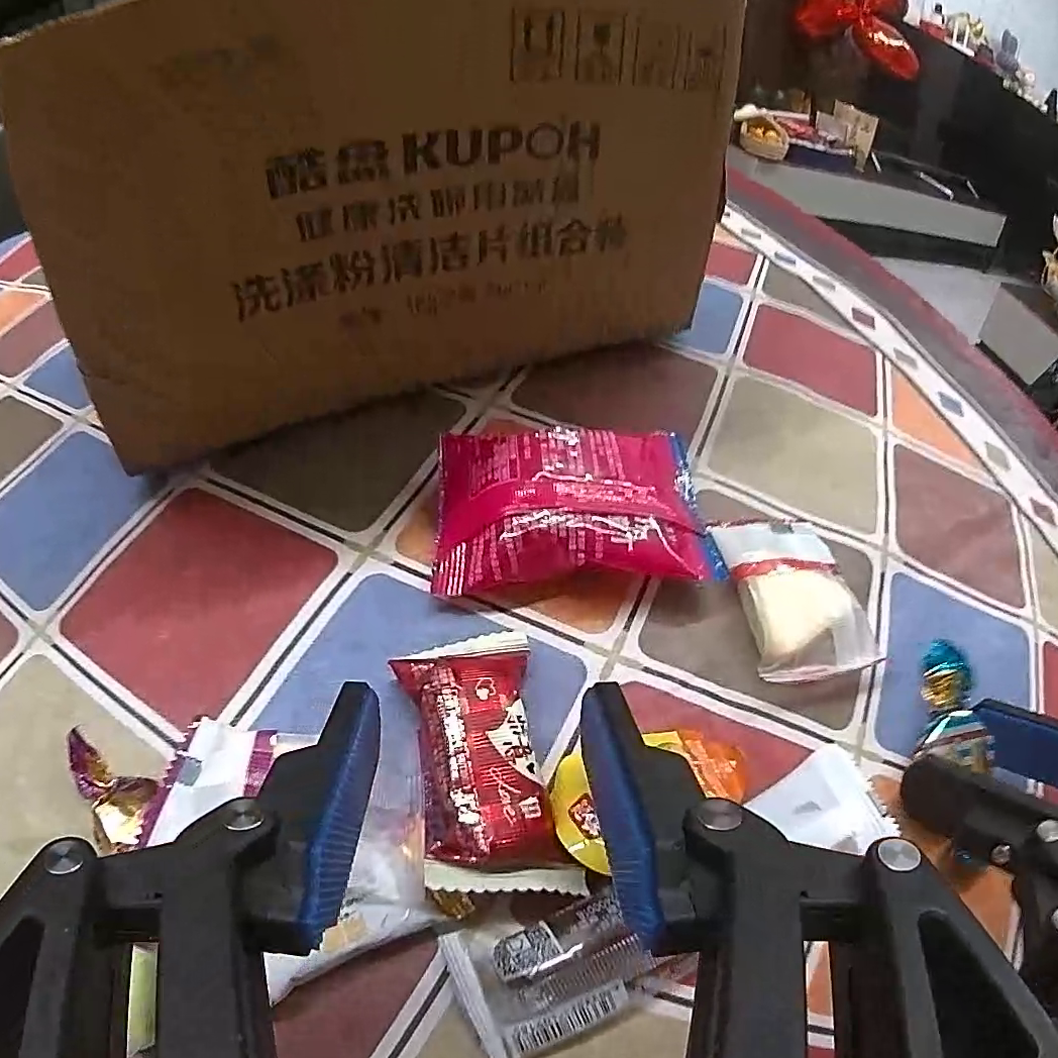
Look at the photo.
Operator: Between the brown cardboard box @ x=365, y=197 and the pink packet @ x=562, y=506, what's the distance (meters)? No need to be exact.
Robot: 0.10 meters
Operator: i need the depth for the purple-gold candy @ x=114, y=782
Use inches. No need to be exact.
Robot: 5 inches
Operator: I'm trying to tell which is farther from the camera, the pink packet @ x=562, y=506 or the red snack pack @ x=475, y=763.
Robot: The pink packet
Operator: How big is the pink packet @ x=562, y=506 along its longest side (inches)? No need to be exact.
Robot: 3 inches
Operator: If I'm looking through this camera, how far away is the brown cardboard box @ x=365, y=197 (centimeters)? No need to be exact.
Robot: 15 centimeters
